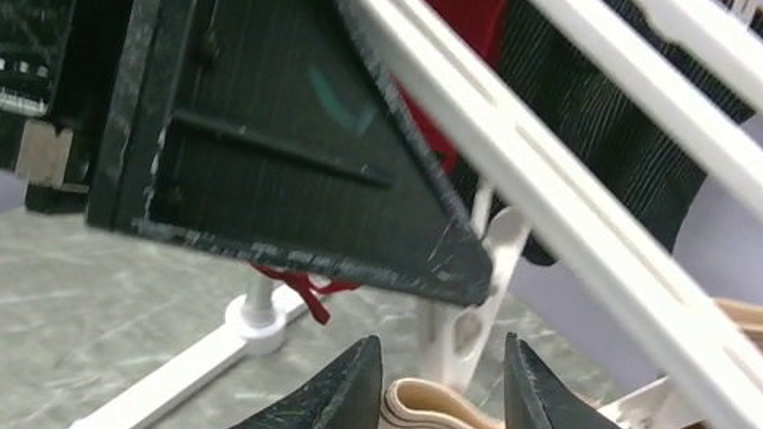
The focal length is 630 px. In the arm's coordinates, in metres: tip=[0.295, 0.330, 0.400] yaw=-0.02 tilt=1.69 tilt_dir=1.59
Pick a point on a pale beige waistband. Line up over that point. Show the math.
Pale beige waistband: at (447, 413)
Going straight down, the gripper lands at: (425, 387)
Error right in the image ≈ 0.007 m
Error up in the image ≈ -0.002 m
Image right, in the arm's axes = (cos(yaw), sin(yaw)) = (cos(-0.02), sin(-0.02)) = (1.000, -0.020)
Image up, in the arm's axes = (-sin(yaw), cos(yaw)) = (0.020, 1.000)
Move = error right × image right + error up × image up = 0.007 × (1.000, -0.020) + (-0.002) × (0.020, 1.000) = (0.007, -0.002) m
Goal = tip + move = (0.295, 0.330) + (0.007, -0.002) = (0.302, 0.328) m
Length of the move = √(0.007² + (-0.002)²) = 0.007 m
Lined up before moving (within 0.02 m)? 0.007 < 0.02, so yes
